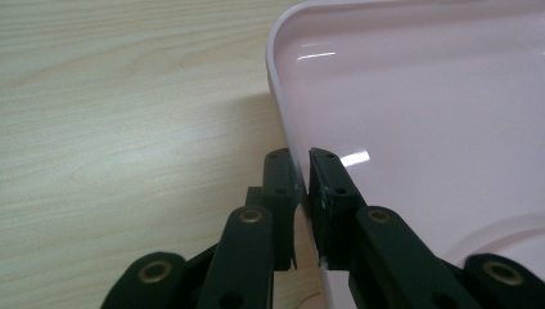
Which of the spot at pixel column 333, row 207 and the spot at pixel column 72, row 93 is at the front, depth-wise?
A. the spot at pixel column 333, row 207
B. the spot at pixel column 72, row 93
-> A. the spot at pixel column 333, row 207
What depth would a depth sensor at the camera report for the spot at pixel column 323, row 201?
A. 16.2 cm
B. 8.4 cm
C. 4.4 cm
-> B. 8.4 cm
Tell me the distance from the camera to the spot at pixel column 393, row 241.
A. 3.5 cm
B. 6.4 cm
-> B. 6.4 cm
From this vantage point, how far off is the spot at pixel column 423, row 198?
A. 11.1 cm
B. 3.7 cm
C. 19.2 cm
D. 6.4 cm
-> C. 19.2 cm
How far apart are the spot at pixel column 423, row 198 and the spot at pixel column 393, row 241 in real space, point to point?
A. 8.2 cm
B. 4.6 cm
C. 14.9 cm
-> C. 14.9 cm
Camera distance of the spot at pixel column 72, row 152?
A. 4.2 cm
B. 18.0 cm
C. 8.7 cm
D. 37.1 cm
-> B. 18.0 cm
